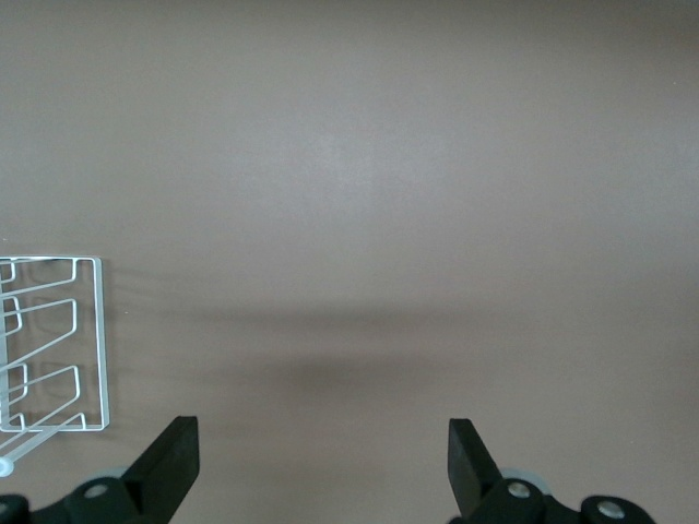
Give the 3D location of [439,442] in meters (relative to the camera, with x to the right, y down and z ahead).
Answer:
(0.117, 0.238, 0.570)

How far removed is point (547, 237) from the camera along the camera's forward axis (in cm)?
54.3

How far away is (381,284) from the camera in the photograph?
1.798 feet

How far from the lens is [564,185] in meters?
0.537

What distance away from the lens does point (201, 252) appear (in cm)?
54.3

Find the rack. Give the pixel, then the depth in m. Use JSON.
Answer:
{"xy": [55, 344], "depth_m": 0.551}

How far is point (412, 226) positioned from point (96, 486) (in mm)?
471

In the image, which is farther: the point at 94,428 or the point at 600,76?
the point at 94,428

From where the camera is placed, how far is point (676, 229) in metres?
0.543

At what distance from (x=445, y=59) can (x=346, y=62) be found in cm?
12.2

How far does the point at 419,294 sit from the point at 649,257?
30.3 centimetres

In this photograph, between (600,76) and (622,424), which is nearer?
(600,76)

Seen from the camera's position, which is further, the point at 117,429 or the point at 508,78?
the point at 117,429

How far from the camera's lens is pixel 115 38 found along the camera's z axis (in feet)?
1.694

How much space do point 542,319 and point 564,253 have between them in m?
0.090

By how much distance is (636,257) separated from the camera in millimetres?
547

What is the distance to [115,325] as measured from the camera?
0.552 meters

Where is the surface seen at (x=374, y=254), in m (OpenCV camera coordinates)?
(0.027, -0.015, 0.544)
